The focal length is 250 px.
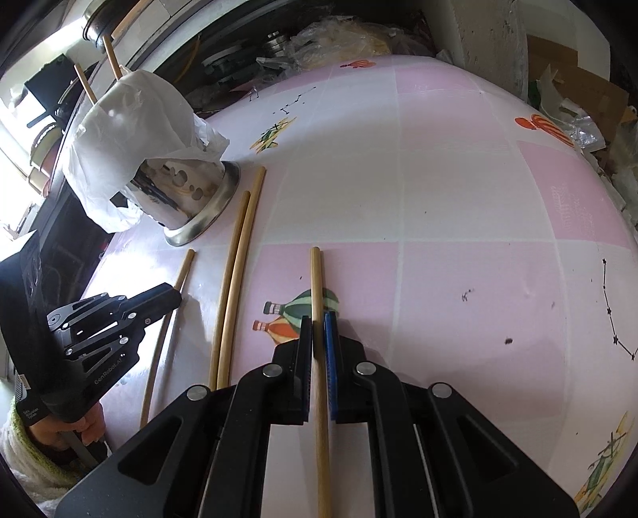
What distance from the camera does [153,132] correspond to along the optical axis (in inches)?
5.45

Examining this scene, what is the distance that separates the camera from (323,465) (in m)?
0.090

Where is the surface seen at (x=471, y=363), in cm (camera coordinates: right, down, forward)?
(7.3, 4.7, 9.1)

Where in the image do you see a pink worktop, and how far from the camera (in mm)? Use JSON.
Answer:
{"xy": [459, 179], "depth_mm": 138}

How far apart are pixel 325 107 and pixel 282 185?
133 mm

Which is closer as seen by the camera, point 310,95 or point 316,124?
point 316,124

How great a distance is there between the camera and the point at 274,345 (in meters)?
0.137

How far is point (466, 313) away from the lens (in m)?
0.103

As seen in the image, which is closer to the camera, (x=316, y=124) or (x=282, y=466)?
(x=282, y=466)

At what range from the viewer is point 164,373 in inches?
6.33

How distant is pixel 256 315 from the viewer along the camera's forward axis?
0.152m

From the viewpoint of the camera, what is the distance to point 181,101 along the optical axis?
0.157 meters

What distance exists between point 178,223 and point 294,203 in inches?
4.99

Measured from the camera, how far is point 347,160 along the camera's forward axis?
0.615ft

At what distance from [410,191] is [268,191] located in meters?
0.122

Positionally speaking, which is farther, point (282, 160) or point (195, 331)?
point (282, 160)

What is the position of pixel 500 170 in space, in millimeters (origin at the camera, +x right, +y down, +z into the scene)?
(129, -65, 127)

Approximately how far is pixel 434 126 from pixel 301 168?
12.5 cm
